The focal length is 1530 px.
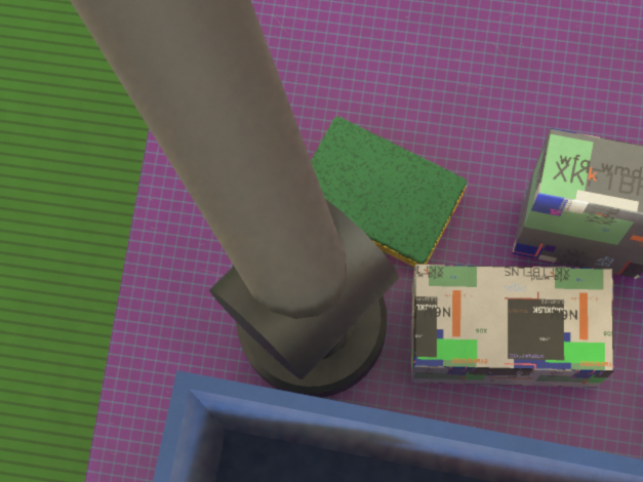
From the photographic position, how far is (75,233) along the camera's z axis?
6.633 ft

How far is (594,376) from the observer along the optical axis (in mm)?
984

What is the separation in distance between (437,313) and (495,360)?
0.154 feet

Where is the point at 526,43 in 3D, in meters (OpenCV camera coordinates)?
(0.146, -0.140, 1.089)

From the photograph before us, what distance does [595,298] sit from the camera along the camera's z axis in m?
0.969

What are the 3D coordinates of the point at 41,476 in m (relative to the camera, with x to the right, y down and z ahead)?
(-0.360, 0.302, 1.952)

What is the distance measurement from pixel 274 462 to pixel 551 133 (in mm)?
297

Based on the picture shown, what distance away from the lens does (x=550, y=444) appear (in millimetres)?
808

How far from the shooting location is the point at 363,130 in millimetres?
1051

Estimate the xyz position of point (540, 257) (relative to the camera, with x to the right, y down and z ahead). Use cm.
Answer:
(15.0, 1.2, 104.9)

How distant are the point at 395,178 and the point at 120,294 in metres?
0.207

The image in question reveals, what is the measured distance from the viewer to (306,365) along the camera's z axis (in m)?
0.883

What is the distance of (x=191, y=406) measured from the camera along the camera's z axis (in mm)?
841

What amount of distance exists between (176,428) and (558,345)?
273 millimetres

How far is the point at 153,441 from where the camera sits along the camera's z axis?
3.395ft

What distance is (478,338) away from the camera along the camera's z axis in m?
0.966
